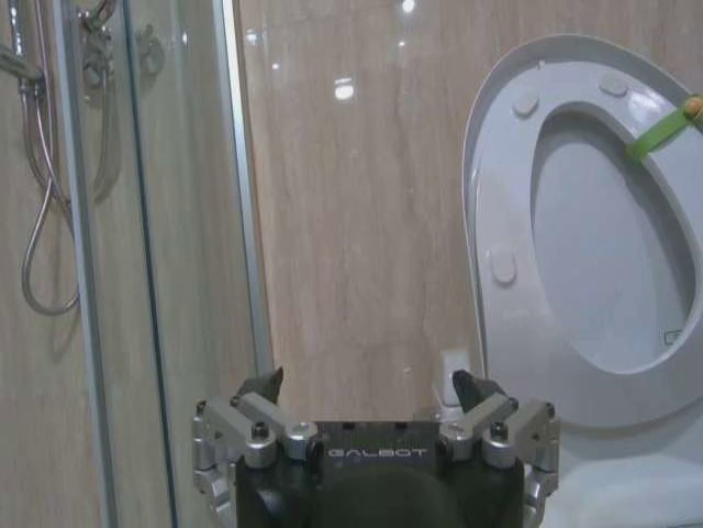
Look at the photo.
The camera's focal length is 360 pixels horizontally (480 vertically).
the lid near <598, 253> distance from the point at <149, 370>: 648 millimeters
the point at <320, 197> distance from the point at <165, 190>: 386 millimeters
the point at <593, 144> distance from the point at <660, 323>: 227 millimeters
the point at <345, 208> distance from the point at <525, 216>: 437 millimeters
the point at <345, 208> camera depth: 849 millimeters
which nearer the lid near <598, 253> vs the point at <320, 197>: the lid near <598, 253>
